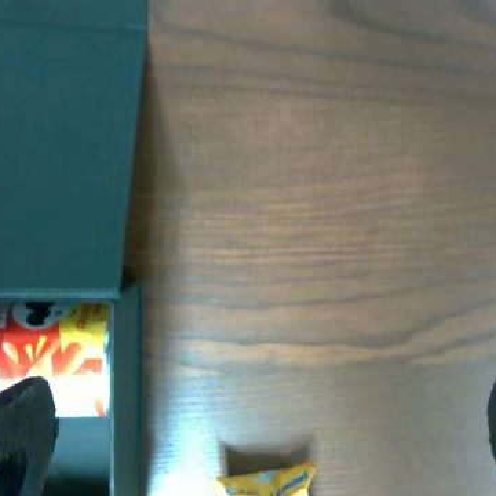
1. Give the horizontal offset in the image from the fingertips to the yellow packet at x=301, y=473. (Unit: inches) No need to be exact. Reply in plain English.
To line the gripper up with the yellow packet at x=301, y=473, it needs to move 1 inch right.
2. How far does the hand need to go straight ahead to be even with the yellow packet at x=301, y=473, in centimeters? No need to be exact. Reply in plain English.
Only counting the approach direction, the yellow packet at x=301, y=473 is forward of the fingertip plane by 14 centimeters.
